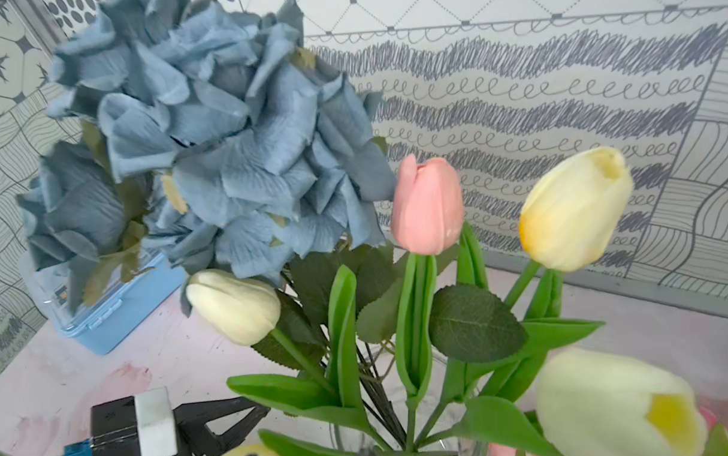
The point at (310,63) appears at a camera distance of 0.18 m.
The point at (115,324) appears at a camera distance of 0.52 m.
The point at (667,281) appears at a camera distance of 0.49 m.
